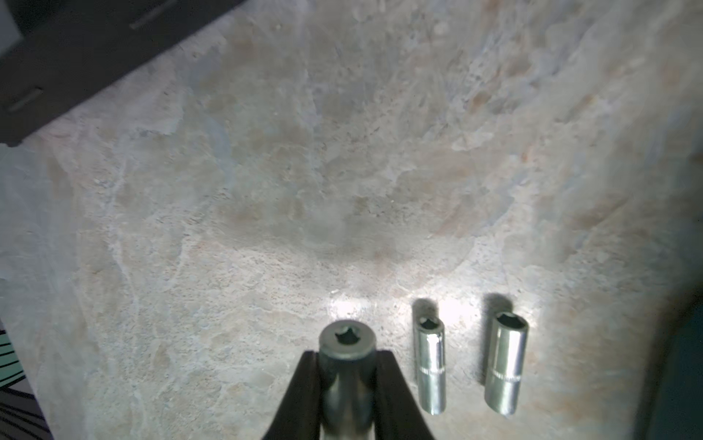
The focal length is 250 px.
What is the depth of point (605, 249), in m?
0.111
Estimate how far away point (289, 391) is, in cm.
7.4
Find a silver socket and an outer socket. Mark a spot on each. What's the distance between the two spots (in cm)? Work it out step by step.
Silver socket: pixel (509, 330), depth ≈ 11.5 cm
Outer socket: pixel (348, 338), depth ≈ 7.8 cm
Offset in the image plane ≈ 7.6 cm
Depth offset = 11.5 − 7.8 = 3.7 cm
Distance = √(offset in the image plane² + depth offset²) = √(7.6² + 3.7²) = 8.5 cm
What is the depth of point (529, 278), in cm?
12.0
